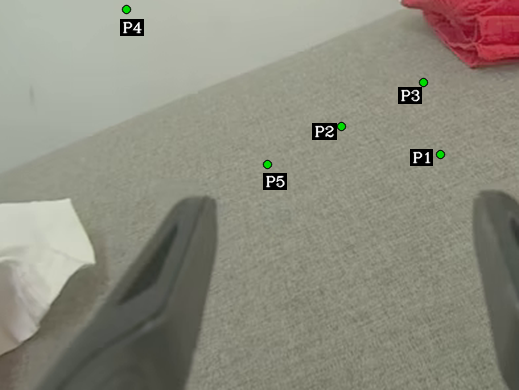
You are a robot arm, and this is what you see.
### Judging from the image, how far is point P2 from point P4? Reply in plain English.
The straight-line distance between point P2 and point P4 is 34.1 cm.

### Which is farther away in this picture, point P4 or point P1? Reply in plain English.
In this photo, of point P4 and point P1, the more distant one is point P4.

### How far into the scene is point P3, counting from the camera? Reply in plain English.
The range from the camera to point P3 is 34.8 cm.

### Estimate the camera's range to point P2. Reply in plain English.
The range from the camera to point P2 is 33.7 cm.

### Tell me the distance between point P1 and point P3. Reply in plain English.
Measured in 3D, the distance from point P1 to point P3 is 7.6 cm.

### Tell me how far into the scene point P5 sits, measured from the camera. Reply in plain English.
From where the picture was taken, point P5 is about 33.2 cm away.

